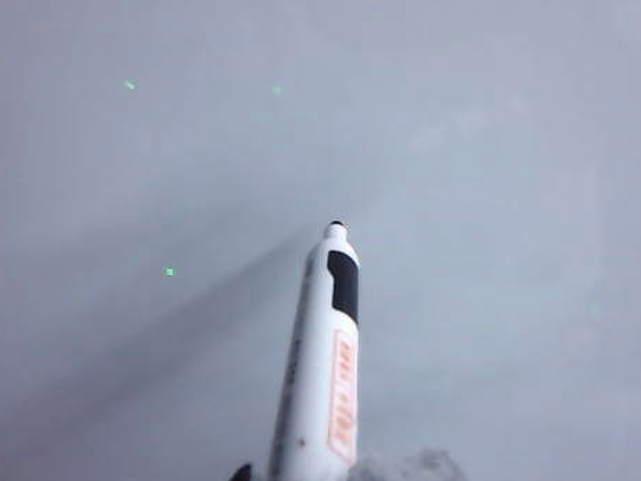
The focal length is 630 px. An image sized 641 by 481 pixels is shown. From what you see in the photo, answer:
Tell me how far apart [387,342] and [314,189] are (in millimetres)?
73

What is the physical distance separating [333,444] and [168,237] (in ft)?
0.663

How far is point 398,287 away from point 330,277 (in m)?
0.119

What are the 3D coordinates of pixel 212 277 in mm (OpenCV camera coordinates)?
(-48, 16, 289)

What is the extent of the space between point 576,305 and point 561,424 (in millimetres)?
53

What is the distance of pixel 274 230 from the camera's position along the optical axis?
0.905 feet

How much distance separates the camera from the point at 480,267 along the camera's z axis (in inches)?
10.02

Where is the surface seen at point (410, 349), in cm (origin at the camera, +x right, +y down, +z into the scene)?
(3.9, 4.7, 26.9)

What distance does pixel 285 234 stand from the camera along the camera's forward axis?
0.275 m

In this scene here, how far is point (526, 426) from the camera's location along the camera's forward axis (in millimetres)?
265

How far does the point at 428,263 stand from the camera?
0.259 metres

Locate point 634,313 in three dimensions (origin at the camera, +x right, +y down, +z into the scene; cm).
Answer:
(12.5, 2.9, 24.4)

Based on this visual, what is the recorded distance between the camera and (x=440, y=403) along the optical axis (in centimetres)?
27.4

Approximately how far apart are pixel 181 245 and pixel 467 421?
0.149 metres

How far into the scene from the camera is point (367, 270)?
0.267 meters

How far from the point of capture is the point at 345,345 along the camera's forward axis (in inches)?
5.11

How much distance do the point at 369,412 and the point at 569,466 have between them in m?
0.088

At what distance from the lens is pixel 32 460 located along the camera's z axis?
33.5cm
